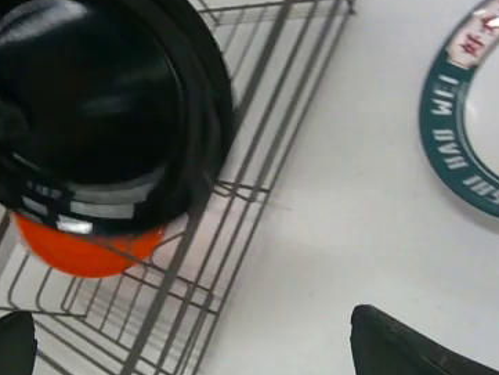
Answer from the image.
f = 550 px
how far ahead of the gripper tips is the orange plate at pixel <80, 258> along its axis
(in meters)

0.23 m

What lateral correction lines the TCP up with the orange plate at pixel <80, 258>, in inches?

left by 4 in

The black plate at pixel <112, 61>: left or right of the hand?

left

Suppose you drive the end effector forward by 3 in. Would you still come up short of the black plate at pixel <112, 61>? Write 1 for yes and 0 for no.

1

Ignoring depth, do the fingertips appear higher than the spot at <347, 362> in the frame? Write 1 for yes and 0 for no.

1

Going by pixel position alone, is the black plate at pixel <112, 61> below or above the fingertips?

above

